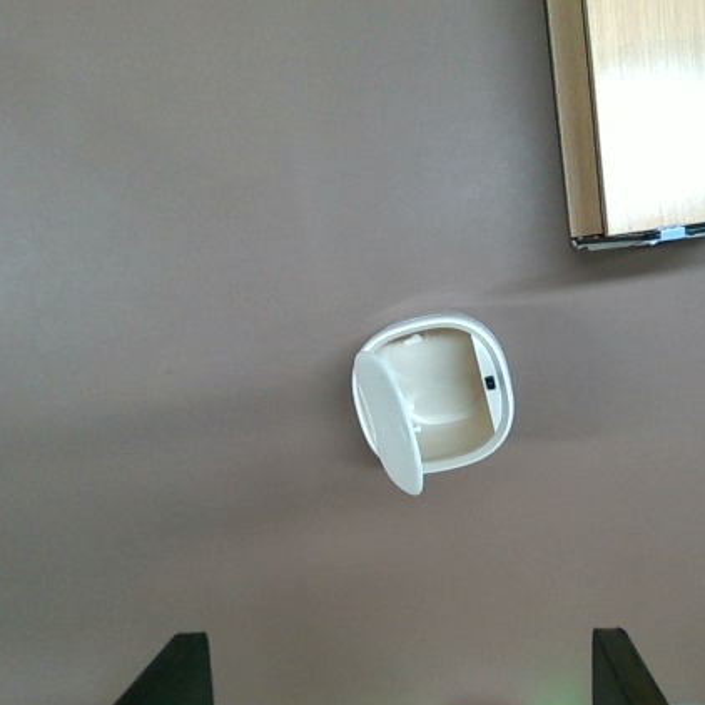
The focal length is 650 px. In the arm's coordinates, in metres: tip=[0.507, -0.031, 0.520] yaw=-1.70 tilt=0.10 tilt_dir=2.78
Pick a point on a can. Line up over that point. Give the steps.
Can: at (433, 406)
Spot straight below the gripper: (450, 353)
Error right in the picture ≈ -0.015 m
Error up in the picture ≈ -0.045 m
Picture right, in the arm's axes = (cos(yaw), sin(yaw)) = (cos(-1.70), sin(-1.70)) = (-0.129, -0.992)
Picture up, in the arm's axes = (-sin(yaw), cos(yaw)) = (0.992, -0.129)
Move = error right * picture right + error up * picture up = -0.015 * (-0.129, -0.992) + (-0.045) * (0.992, -0.129) = (-0.043, 0.021) m
New position = tip + move = (0.507, -0.031) + (-0.043, 0.021) = (0.464, -0.010) m
Distance to move = sqrt((-0.043)^2 + 0.021^2) = 0.048 m
Lined up before the move (within 0.02 m)? 0.048 >= 0.02, so no
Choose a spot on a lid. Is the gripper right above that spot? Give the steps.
Lid: at (386, 426)
Spot straight below the gripper: (450, 353)
Error right in the picture ≈ -0.054 m
Error up in the picture ≈ -0.055 m
Picture right, in the arm's axes = (cos(yaw), sin(yaw)) = (cos(-1.70), sin(-1.70)) = (-0.129, -0.992)
Picture up, in the arm's axes = (-sin(yaw), cos(yaw)) = (0.992, -0.129)
Move = error right * picture right + error up * picture up = -0.054 * (-0.129, -0.992) + (-0.055) * (0.992, -0.129) = (-0.048, 0.061) m
New position = tip + move = (0.507, -0.031) + (-0.048, 0.061) = (0.459, 0.030) m
Distance to move = sqrt((-0.048)^2 + 0.061^2) = 0.078 m
Lined up (within 0.02 m)? 0.078 >= 0.02, so no
